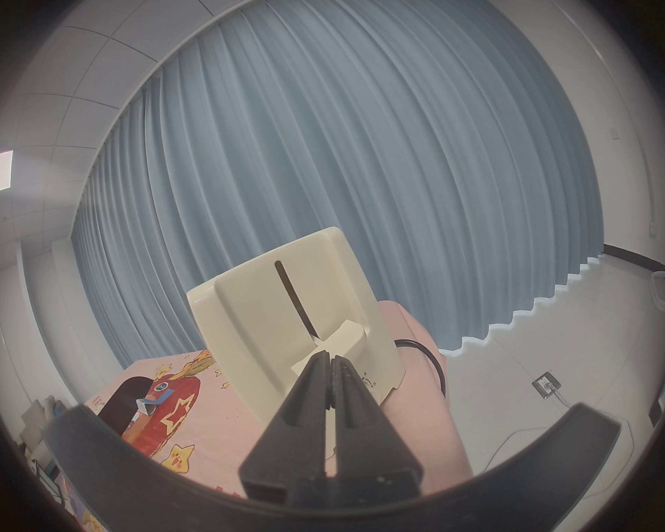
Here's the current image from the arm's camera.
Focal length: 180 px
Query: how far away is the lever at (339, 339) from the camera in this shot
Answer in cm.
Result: Approximately 10.9 centimetres.
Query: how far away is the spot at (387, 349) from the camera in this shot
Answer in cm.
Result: Approximately 14.0 centimetres.
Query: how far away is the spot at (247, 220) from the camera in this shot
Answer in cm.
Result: Approximately 79.9 centimetres.
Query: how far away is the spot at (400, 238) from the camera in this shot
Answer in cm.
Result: Approximately 77.7 centimetres.
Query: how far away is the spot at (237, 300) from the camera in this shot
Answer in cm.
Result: Approximately 8.7 centimetres.
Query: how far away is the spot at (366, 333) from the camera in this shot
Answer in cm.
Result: Approximately 12.8 centimetres.
